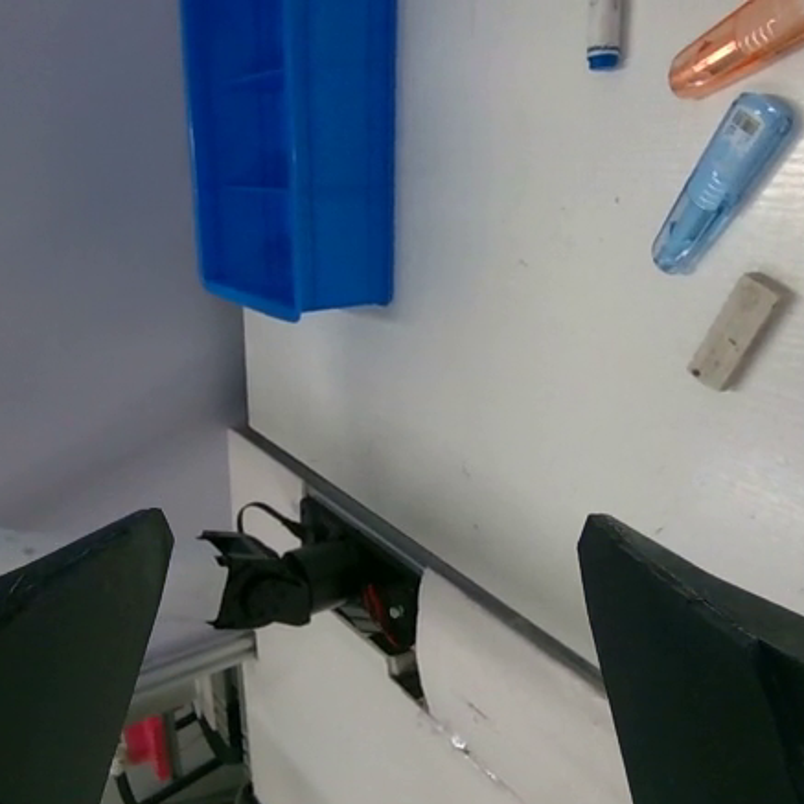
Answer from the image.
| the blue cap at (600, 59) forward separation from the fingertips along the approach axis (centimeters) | 29.5 |
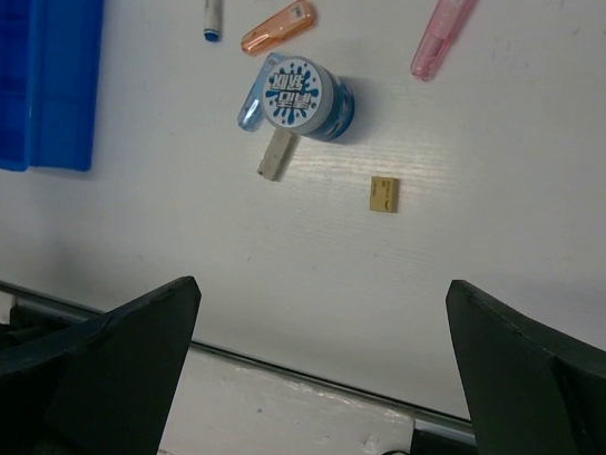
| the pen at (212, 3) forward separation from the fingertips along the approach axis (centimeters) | 40.9 |
